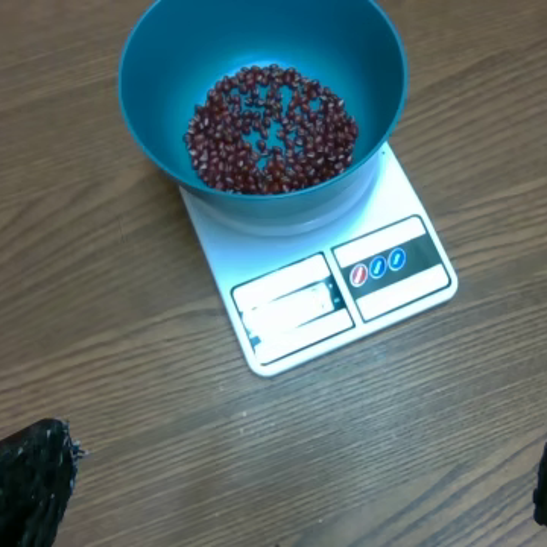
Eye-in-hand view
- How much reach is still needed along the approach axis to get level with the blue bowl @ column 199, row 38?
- 30 cm
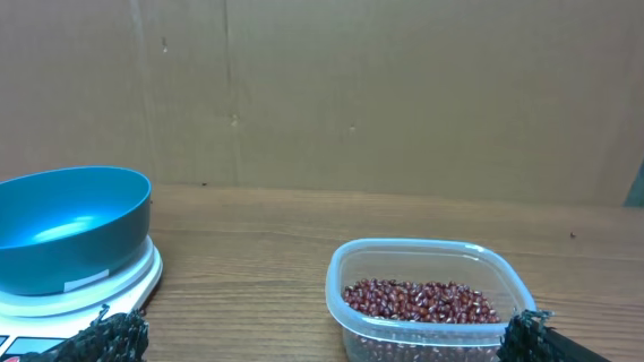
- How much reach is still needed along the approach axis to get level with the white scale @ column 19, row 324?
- 16 cm
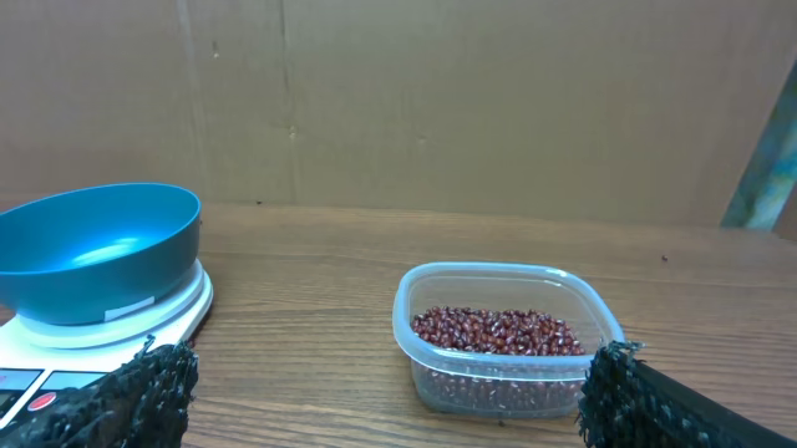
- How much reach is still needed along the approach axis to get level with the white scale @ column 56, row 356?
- 16 cm
